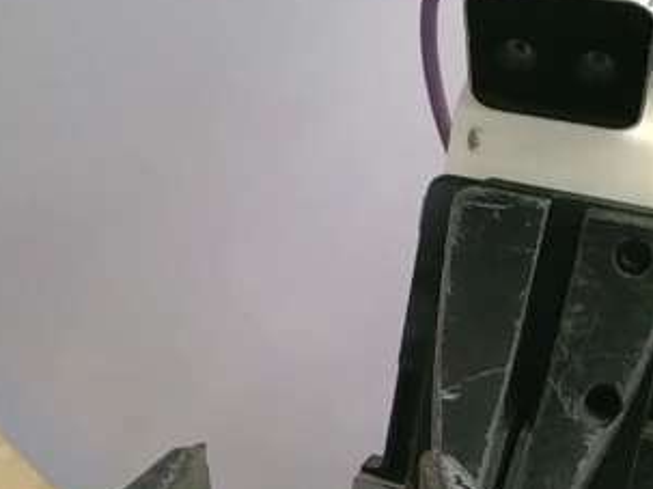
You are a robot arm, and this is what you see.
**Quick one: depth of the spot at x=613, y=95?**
Somewhere near 21.5 cm.

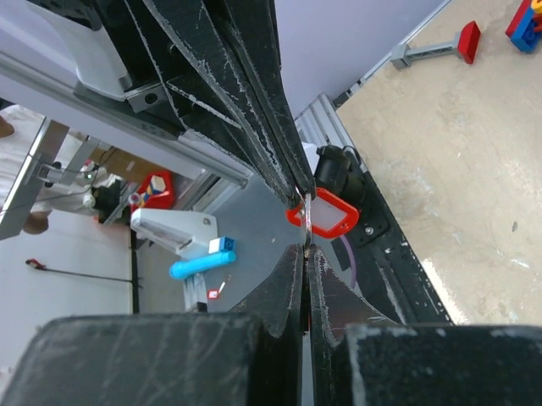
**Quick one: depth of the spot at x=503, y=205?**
Somewhere near 48.6 cm.

